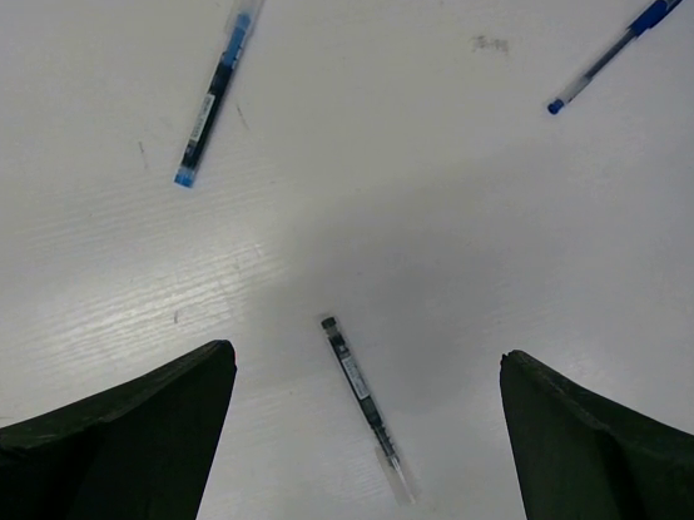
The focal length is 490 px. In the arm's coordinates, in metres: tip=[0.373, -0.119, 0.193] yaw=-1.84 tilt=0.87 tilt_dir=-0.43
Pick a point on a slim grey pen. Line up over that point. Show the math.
Slim grey pen: pixel (363, 400)
Spot straight below the gripper: (327, 319)
Error right in the picture ≈ 0.024 m
Error up in the picture ≈ -0.054 m
Picture right, in the arm's axes = (cos(yaw), sin(yaw)) = (cos(-1.84), sin(-1.84)) = (-0.266, -0.964)
Picture up, in the arm's axes = (-sin(yaw), cos(yaw)) = (0.964, -0.266)
Move = error right * picture right + error up * picture up = 0.024 * (-0.266, -0.964) + (-0.054) * (0.964, -0.266) = (-0.058, -0.009) m
Target = tip + move = (0.373, -0.119) + (-0.058, -0.009) = (0.315, -0.128) m
Distance to move = sqrt((-0.058)^2 + (-0.009)^2) = 0.059 m
Lined up before moving (within 0.02 m)? 0.059 >= 0.02, so no
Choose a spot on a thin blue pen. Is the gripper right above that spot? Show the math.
Thin blue pen: pixel (610, 53)
Spot straight below the gripper: (327, 319)
Error right in the picture ≈ 0.200 m
Error up in the picture ≈ 0.189 m
Picture right, in the arm's axes = (cos(yaw), sin(yaw)) = (cos(-1.84), sin(-1.84)) = (-0.266, -0.964)
Picture up, in the arm's axes = (-sin(yaw), cos(yaw)) = (0.964, -0.266)
Move = error right * picture right + error up * picture up = 0.200 * (-0.266, -0.964) + 0.189 * (0.964, -0.266) = (0.129, -0.243) m
Target = tip + move = (0.373, -0.119) + (0.129, -0.243) = (0.502, -0.362) m
Distance to move = sqrt(0.129^2 + (-0.243)^2) = 0.275 m
Lined up (within 0.02 m)? 0.275 >= 0.02, so no
